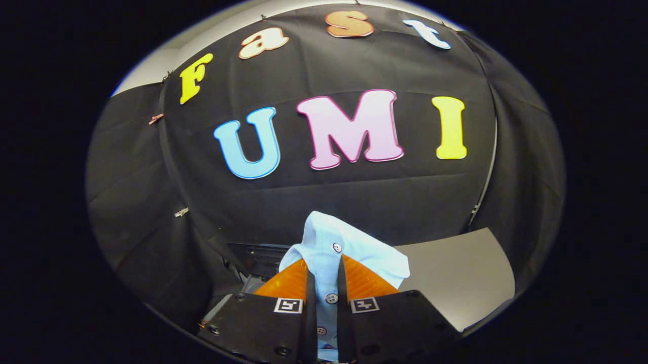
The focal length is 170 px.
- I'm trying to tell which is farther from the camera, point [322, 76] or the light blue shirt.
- Point [322, 76] is deeper.
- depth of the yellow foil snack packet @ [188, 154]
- This photo doesn't show any yellow foil snack packet.
